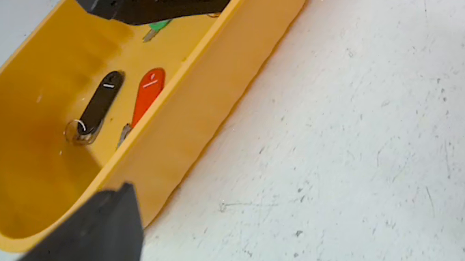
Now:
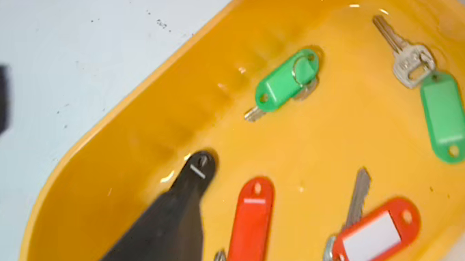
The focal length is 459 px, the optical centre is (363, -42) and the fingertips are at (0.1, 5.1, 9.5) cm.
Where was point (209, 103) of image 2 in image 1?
[114, 36]
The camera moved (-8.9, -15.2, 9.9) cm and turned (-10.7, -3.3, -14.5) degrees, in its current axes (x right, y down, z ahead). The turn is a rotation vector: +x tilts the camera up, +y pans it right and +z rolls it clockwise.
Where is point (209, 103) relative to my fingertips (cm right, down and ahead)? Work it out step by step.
Match in image 1: (114, 36)
Lens distortion: small
With the camera's turn undone = (114, 36) rotated by (10.7, 3.3, 14.5) degrees = (147, -110)
Parallax in y = -110 − 103 = -213 px
Pixels from centre = -110 − (-42) = -68 px
Depth = (focal length × move down − pixels from centre × move ahead) / parallax = (459 × (-15.2) − (-68) × 9.9) / (-213) = (-6976.8 − (-673.2)) / (-213) = -6303.6 / (-213) = 29.6 cm
Right of the camera ≈ -9.9 cm
Down from the camera ≈ 8.7 cm
Offset = (right, down, depth) − fingertips = (-9.9, 8.7, 29.6) − (0.1, 5.1, 9.5) = (-10.0, 3.6, 20.1) cm
Between the fingers? no
